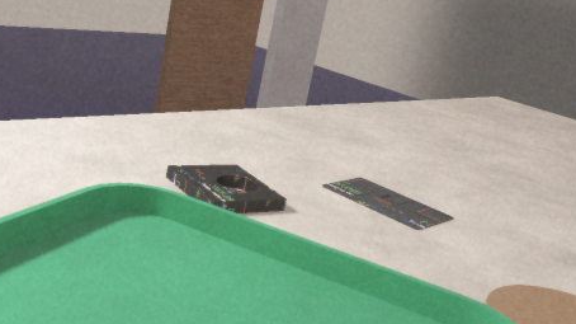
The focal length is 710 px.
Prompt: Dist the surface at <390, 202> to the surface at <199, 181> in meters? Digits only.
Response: 0.15

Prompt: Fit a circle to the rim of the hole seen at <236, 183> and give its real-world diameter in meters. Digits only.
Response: 0.03

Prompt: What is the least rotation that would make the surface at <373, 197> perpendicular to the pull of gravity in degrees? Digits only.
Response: 0

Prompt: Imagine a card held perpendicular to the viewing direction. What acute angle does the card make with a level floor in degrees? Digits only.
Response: 74

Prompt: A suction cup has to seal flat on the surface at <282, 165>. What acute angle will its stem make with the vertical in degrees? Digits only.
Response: 0

